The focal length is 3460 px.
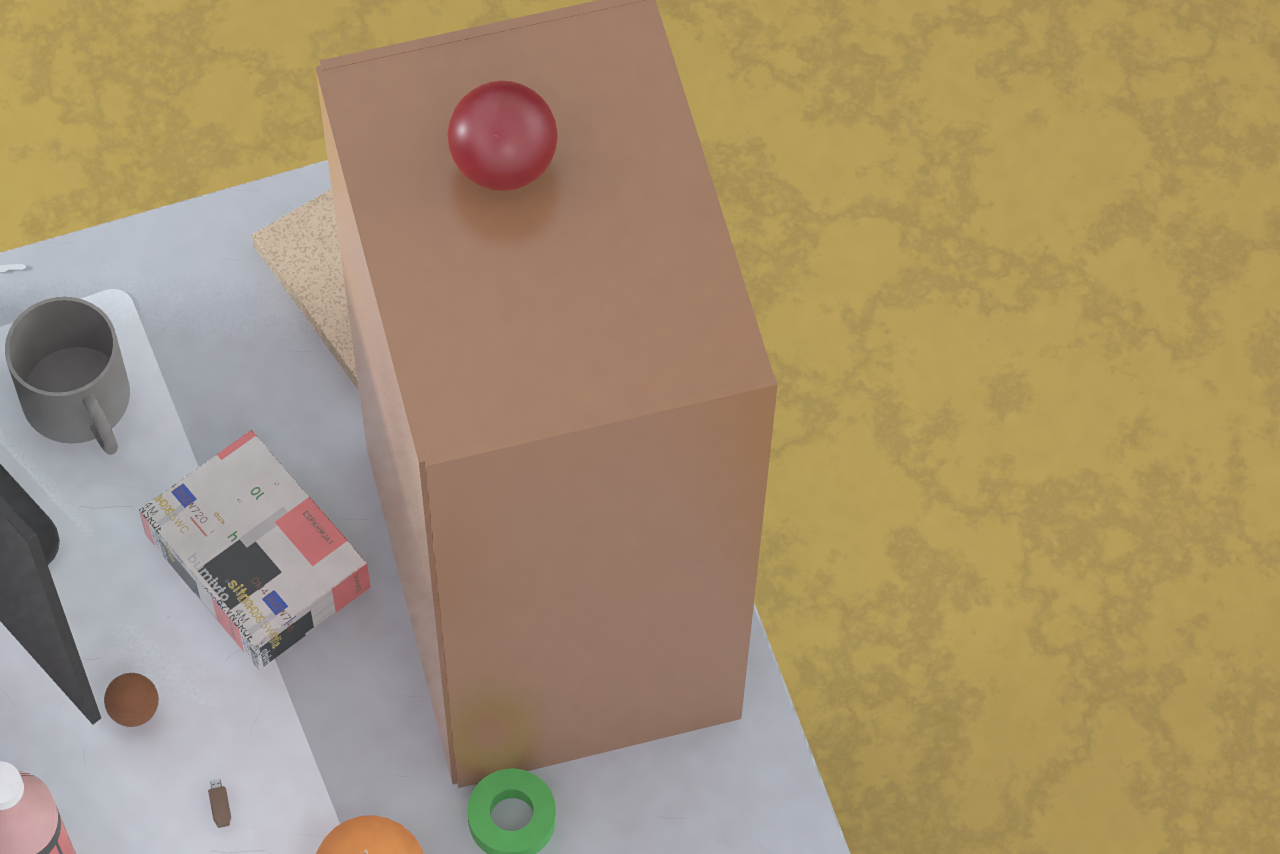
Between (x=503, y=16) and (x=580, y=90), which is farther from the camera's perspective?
(x=503, y=16)

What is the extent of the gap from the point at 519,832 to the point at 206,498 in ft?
1.14

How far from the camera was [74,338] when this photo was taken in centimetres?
267.0

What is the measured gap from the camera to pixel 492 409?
2.06 meters

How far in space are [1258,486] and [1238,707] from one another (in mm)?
232

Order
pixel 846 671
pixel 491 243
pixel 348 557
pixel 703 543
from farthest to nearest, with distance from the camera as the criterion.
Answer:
pixel 846 671
pixel 348 557
pixel 703 543
pixel 491 243

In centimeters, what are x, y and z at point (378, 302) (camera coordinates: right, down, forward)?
(-15.8, -7.5, 208.6)

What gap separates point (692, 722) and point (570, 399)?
54.2 cm

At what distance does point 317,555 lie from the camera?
2.56 m

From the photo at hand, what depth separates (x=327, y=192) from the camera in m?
2.73

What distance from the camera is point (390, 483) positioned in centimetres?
242.0

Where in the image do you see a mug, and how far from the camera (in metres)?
(68, 371), 2.674 metres

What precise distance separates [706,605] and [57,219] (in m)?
1.32

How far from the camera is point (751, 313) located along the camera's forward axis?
208.6 cm

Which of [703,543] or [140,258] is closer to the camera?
[703,543]

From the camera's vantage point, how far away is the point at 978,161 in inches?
137.90

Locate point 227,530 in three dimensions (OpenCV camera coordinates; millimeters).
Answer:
(-306, 77, 2569)

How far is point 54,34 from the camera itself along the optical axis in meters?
3.56
